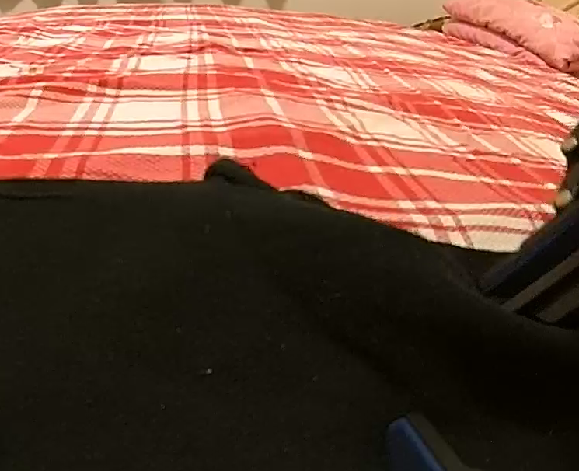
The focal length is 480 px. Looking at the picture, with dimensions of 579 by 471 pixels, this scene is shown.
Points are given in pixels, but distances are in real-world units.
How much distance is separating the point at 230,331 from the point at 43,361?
0.048 metres

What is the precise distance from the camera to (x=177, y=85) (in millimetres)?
344

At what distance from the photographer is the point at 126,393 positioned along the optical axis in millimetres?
100

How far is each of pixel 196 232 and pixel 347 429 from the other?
0.244 feet

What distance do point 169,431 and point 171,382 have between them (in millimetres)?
13

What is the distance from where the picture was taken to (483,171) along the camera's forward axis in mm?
277

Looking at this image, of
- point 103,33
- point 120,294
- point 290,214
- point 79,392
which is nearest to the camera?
point 79,392

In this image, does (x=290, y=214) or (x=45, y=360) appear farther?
(x=290, y=214)

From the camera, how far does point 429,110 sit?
0.390m

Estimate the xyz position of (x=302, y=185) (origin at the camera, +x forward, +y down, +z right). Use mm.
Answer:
(209, -22, 6)

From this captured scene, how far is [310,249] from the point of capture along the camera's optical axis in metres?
0.141

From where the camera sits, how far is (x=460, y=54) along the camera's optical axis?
3.095 ft

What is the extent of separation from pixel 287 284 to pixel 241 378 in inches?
1.32

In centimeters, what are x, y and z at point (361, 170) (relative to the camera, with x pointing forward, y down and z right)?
(23.9, -3.3, 3.7)

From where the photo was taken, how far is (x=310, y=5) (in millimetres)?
2241

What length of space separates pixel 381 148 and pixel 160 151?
0.129m

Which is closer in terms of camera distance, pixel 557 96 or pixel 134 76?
pixel 134 76

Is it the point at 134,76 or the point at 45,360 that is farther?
the point at 134,76

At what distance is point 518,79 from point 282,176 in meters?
0.776

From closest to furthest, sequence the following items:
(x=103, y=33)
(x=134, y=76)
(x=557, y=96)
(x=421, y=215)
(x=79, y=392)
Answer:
(x=79, y=392) → (x=421, y=215) → (x=134, y=76) → (x=103, y=33) → (x=557, y=96)

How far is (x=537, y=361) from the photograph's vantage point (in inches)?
5.04

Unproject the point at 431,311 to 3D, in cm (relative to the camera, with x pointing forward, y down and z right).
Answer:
(13.4, 2.1, 4.2)

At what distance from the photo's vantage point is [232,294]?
129mm
